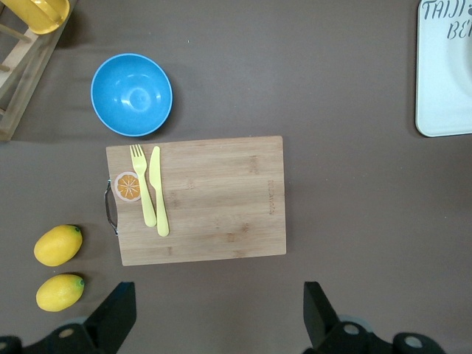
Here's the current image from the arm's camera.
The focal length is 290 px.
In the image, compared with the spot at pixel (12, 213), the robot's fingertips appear lower.
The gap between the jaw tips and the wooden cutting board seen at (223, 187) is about 38 cm.
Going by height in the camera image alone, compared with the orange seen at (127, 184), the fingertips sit lower.
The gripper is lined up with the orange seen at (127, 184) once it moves 20 cm left and 2 cm up.
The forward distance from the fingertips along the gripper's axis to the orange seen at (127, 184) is 37 cm.
